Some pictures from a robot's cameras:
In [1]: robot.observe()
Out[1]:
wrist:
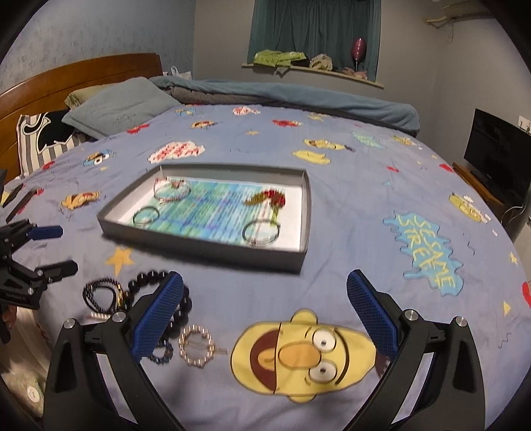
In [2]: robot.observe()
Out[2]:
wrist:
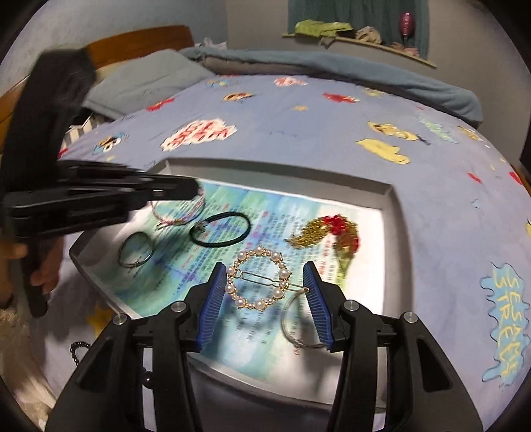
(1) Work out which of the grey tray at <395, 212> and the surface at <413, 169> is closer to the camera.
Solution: the grey tray at <395, 212>
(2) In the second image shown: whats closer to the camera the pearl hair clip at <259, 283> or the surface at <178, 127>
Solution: the pearl hair clip at <259, 283>
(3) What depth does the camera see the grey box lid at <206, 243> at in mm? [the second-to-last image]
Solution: roughly 200 millimeters
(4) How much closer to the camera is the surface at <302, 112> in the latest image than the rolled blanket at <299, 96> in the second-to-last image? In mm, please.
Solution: 607 millimeters
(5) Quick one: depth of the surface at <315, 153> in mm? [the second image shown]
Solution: roughly 290 millimeters
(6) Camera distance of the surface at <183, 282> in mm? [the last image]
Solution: roughly 156 millimeters
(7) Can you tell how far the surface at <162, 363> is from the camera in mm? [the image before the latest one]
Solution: roughly 135 millimeters
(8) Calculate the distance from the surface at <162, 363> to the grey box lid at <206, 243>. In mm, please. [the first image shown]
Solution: roughly 131 millimeters
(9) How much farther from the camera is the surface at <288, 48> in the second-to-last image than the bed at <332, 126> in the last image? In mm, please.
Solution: 1659 millimeters
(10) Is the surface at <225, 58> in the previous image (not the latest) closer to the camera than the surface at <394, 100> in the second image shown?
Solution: no
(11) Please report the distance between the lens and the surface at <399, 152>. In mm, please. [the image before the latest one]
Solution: roughly 597 millimeters
